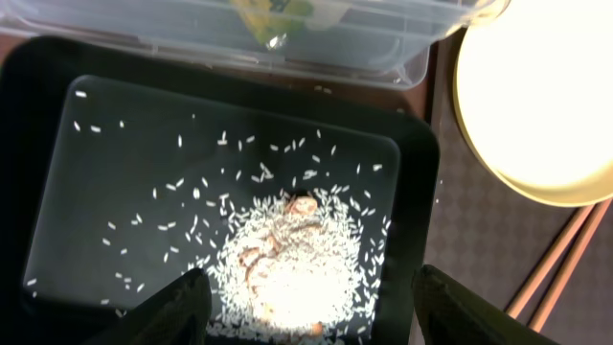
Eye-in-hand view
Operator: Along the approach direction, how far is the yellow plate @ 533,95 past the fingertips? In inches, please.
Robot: 7.6 in
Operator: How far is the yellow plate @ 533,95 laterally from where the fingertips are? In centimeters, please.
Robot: Right: 19.1 cm
